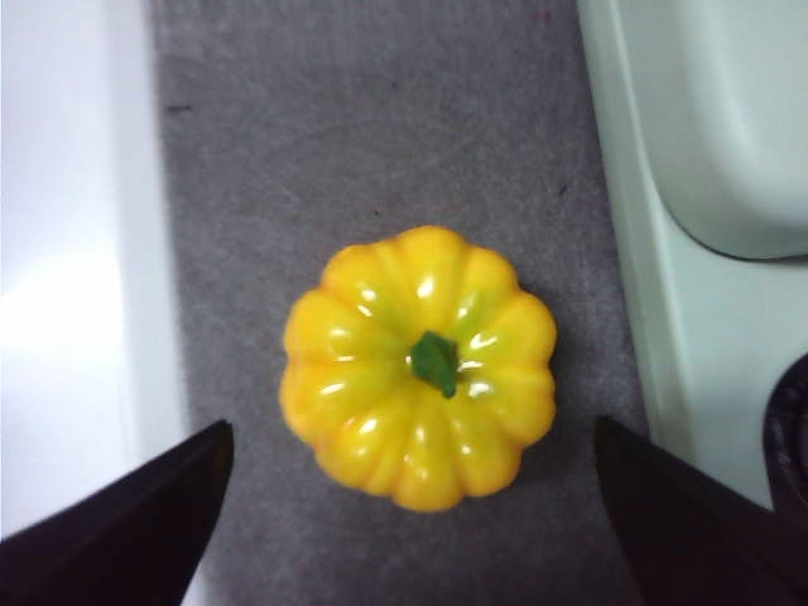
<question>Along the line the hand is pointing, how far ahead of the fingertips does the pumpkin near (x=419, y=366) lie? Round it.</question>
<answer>That'd be 1 inch.</answer>
